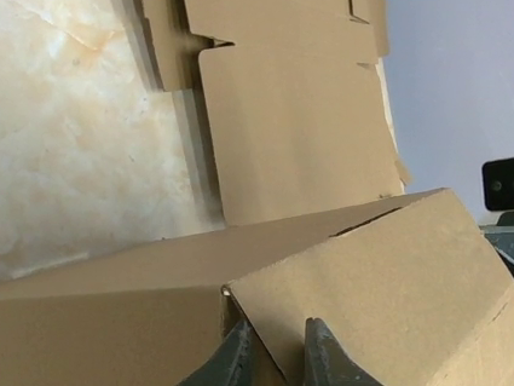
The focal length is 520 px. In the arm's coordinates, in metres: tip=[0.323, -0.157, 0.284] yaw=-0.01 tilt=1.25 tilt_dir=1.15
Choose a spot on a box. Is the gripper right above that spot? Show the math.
Box: at (78, 338)
Where the gripper would land: (273, 330)
Error right in the image ≈ -0.012 m
Error up in the image ≈ -0.001 m
Image right, in the arm's axes = (cos(yaw), sin(yaw)) = (cos(-0.01), sin(-0.01)) = (1.000, -0.010)
Image up, in the arm's axes = (-sin(yaw), cos(yaw)) = (0.010, 1.000)
Move = error right × image right + error up × image up = -0.012 × (1.000, -0.010) + (-0.001) × (0.010, 1.000) = (-0.012, -0.001) m
Target = tip + move = (0.323, -0.157) + (-0.012, -0.001) = (0.311, -0.158) m
Length of the move = √((-0.012)² + (-0.001)²) = 0.012 m
Lined up (within 0.02 m)? 0.012 < 0.02, so yes
